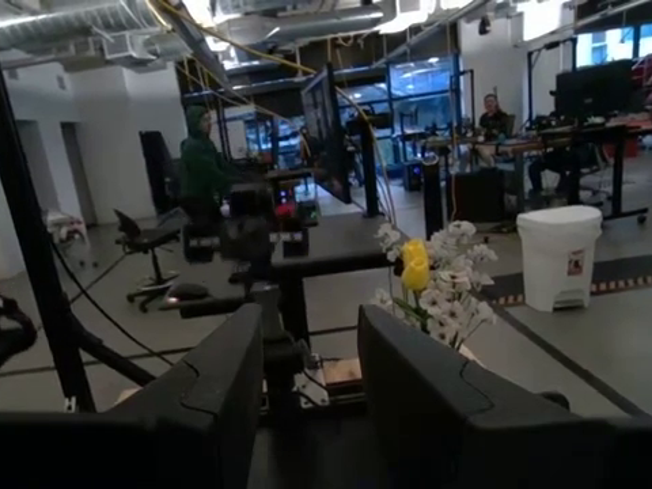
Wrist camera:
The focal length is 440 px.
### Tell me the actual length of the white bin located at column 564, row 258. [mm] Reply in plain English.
Along its longest axis, the white bin located at column 564, row 258 measures 635mm.

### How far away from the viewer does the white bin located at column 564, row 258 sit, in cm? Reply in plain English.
The depth of the white bin located at column 564, row 258 is 264.4cm.

